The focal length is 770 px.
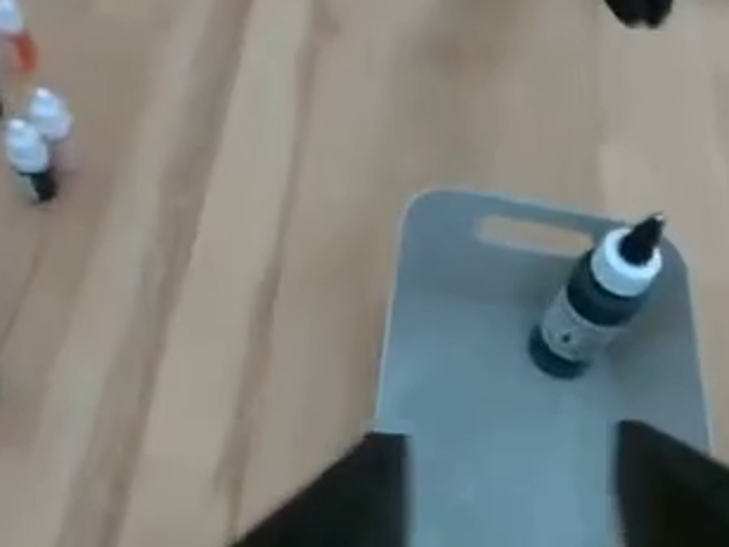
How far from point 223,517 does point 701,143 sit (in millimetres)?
395

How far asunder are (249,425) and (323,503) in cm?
29.4

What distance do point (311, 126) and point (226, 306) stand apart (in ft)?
0.441

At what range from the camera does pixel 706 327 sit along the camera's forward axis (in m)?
0.430

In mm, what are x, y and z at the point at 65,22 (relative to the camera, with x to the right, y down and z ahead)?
(-178, -150, 492)

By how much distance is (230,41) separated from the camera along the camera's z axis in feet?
1.649

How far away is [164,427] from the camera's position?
358 mm

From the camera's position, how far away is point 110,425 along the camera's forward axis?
0.355m

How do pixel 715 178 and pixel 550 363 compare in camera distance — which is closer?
pixel 550 363

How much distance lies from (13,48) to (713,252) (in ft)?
1.395

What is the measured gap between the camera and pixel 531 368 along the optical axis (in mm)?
396

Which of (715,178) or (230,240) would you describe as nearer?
(230,240)

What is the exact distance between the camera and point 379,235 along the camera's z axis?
435 millimetres

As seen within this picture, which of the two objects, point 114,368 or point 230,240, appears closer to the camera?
point 114,368

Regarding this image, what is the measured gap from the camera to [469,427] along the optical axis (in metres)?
0.374

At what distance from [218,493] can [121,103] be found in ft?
0.785

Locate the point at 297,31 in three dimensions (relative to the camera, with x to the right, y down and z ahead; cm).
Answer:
(-4.2, -15.6, 51.8)

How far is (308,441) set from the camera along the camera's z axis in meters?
0.363

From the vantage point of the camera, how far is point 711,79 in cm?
55.7

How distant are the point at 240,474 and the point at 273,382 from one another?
48 mm

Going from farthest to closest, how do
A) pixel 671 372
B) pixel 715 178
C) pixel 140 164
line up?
pixel 715 178
pixel 140 164
pixel 671 372

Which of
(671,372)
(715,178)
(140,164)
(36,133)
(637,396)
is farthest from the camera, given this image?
(715,178)

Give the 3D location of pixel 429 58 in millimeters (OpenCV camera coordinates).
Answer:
(45, -143, 523)
